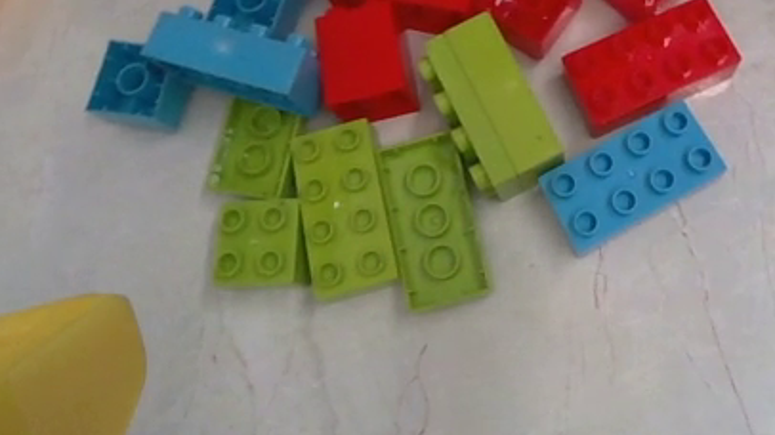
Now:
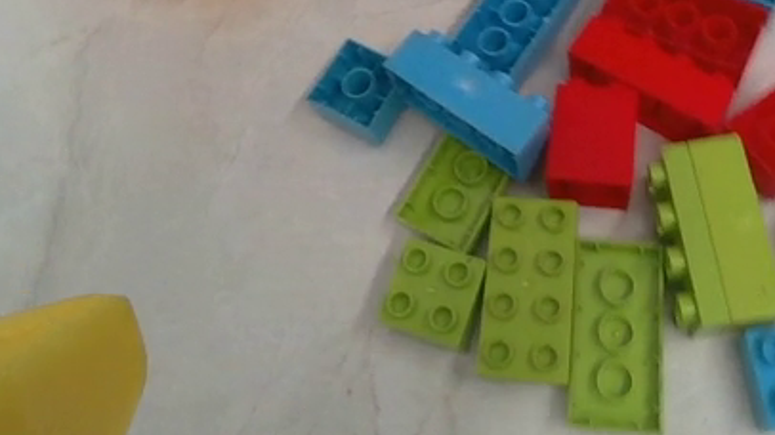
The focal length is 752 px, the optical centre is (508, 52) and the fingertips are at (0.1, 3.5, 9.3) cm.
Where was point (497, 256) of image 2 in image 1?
[305, 191]
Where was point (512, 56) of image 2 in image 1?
[272, 6]
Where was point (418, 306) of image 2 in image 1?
[245, 259]
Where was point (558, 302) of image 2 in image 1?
[370, 211]
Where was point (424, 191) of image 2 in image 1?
[229, 157]
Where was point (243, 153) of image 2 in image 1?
[47, 183]
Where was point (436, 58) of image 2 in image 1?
[190, 31]
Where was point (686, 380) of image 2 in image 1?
[506, 237]
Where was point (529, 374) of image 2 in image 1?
[363, 282]
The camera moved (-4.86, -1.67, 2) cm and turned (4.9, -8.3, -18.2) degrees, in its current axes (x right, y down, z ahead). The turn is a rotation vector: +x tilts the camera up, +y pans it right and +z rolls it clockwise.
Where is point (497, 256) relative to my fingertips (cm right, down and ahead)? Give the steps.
Same point in image 1: (305, 191)
Lens distortion: small
With the camera's turn undone = (305, 191) rotated by (-4.9, 8.3, 18.2) degrees = (372, 199)
Shift in x = 372 - 497 = -125 px
Pixels from centre = 372 - 508 = -136 px
Depth = (focal length * move right - pixels from centre * move ahead) / shift = (752 * (-4.86) - (-136) * 2) / (-125) = (-3654.72 - (-272)) / (-125) = -3382.72 / (-125) = 27.1 cm
Right of the camera = (x - centre x) * depth / focal length = (497 - 508) * 27.1 / 752 = -0.4 cm
Down from the camera = (y - centre y) * depth / focal length = (256 - 52) * 27.1 / 752 = 7.4 cm
Offset = (right, down, depth) - fingertips = (-0.4, 7.4, 27.1) - (0.1, 3.5, 9.3) = (-0.5, 3.9, 17.8) cm
Is that point where the fingertips would close? no
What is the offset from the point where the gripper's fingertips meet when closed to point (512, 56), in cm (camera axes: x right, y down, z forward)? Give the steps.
Same point in image 1: (272, 6)
Lens distortion: small
With the camera's turn undone = (272, 6) rotated by (-4.9, 8.3, 18.2) degrees = (401, 18)
Shift in x = 401 - 512 = -111 px
Pixels from centre = 401 - 508 = -107 px
Depth = (focal length * move right - pixels from centre * move ahead) / shift = (752 * (-4.86) - (-107) * 2) / (-111) = (-3654.72 - (-214)) / (-111) = -3440.72 / (-111) = 31.0 cm
Right of the camera = (x - centre x) * depth / focal length = (512 - 508) * 31.0 / 752 = 0.2 cm
Down from the camera = (y - centre y) * depth / focal length = (56 - 52) * 31.0 / 752 = 0.2 cm
Offset = (right, down, depth) - fingertips = (0.2, 0.2, 31.0) - (0.1, 3.5, 9.3) = (0.1, -3.3, 21.7) cm
Is that point where the fingertips would close? no
